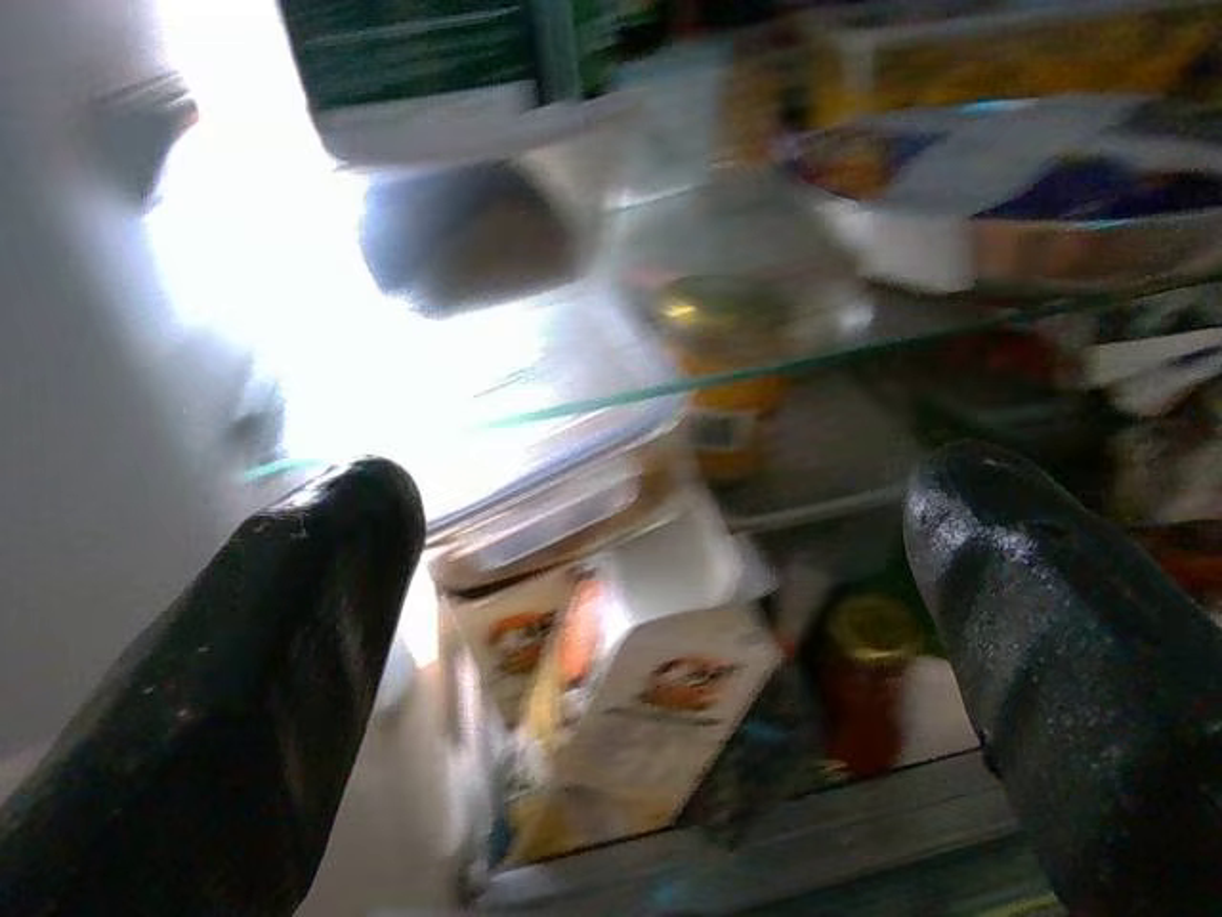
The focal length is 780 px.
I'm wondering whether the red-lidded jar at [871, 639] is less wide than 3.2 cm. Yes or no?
No.
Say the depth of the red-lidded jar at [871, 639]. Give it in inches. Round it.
Approximately 14 in.
